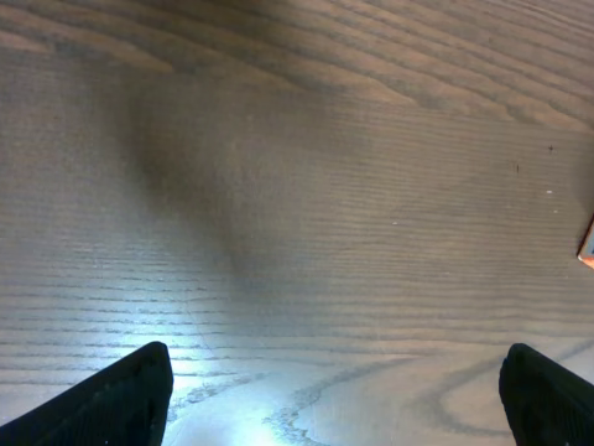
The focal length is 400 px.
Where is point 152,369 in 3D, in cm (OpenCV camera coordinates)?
(-3.2, 3.3, 9.4)

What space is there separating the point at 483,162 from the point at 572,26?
146 mm

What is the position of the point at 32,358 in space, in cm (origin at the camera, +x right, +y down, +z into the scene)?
(-14.2, 7.3, 22.8)

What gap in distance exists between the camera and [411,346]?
11.26 inches

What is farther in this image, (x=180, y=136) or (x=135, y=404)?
(x=180, y=136)

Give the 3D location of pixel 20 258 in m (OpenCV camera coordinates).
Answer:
(-0.146, 0.019, 0.225)

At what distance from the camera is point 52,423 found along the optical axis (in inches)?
2.53

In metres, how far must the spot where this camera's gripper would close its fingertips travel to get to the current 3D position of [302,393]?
0.190

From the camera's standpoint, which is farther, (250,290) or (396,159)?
(396,159)

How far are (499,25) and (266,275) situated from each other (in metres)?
0.255

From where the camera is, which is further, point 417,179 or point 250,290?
point 417,179

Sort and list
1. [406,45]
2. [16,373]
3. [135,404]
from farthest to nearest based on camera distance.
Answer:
[406,45], [16,373], [135,404]

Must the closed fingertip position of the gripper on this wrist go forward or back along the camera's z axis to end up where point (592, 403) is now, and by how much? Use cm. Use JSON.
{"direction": "back", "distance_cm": 3.4}

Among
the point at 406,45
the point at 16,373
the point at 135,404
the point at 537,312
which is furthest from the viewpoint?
the point at 537,312

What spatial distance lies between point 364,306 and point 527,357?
0.197 m

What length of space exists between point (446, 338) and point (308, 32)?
0.236 m

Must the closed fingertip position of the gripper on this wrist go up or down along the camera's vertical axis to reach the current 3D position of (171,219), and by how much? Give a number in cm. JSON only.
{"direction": "up", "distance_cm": 3.6}

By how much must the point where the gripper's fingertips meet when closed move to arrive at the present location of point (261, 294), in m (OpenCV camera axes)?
(-0.029, 0.011, 0.162)

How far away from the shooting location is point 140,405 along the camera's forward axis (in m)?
0.088

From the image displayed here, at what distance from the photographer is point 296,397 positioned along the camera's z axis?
266mm

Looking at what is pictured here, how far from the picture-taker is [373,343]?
27.8cm

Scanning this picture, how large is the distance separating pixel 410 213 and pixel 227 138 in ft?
0.441

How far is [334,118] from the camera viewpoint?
10.39 inches

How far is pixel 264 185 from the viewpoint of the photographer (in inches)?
10.01

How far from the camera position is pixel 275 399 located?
0.862 feet

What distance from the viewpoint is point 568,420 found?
6.5cm

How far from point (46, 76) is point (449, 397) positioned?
1.096ft
